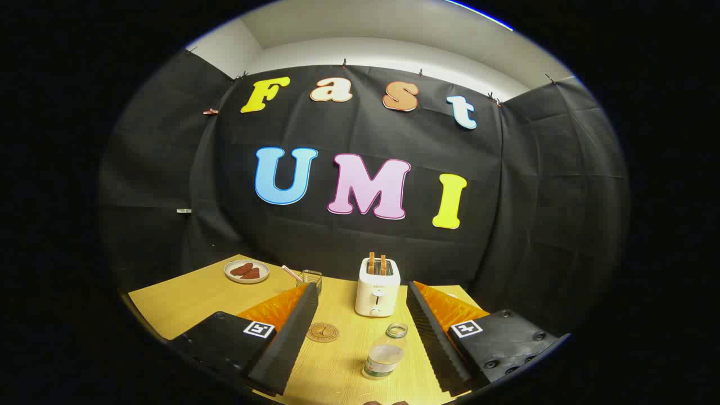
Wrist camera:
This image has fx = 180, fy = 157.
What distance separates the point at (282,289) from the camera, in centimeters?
Around 58.3 centimeters
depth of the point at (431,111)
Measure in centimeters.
Around 84.4 centimeters
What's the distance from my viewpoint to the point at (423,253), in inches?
Around 32.9 inches
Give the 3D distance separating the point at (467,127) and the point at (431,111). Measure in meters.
Around 0.238 meters
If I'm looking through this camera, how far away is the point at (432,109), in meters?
Around 0.844 meters
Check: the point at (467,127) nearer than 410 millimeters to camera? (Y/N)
N
